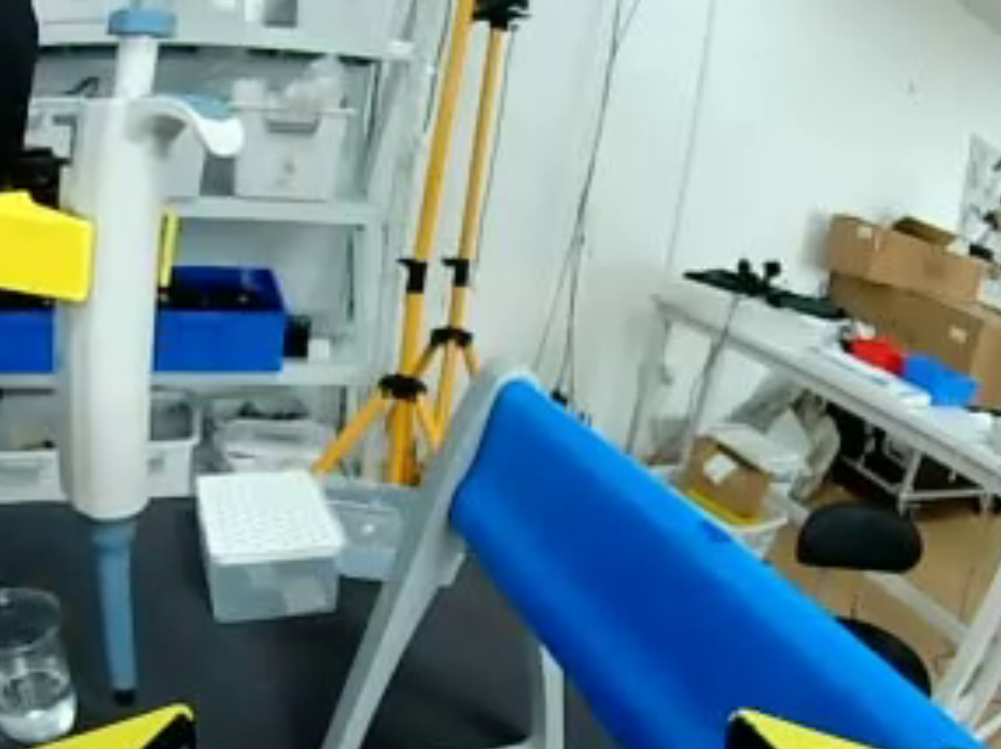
[request] I'm about to grab the white tip box located at column 267, row 540. How wide is it (cm)? Answer in JSON.
[reply] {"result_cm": 11.1}
